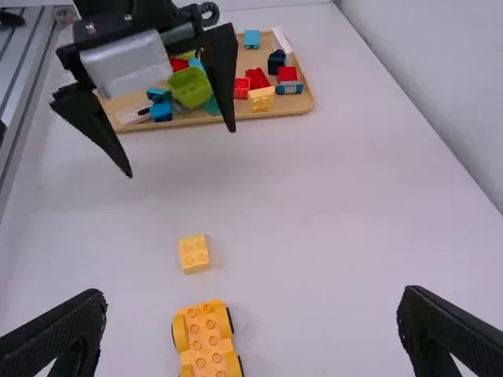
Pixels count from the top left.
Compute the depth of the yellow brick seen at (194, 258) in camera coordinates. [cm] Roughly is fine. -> ~36 cm
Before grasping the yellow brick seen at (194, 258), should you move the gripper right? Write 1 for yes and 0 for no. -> 0
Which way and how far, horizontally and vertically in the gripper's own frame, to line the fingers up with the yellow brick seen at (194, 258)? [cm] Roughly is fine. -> 7 cm to the left / 15 cm down
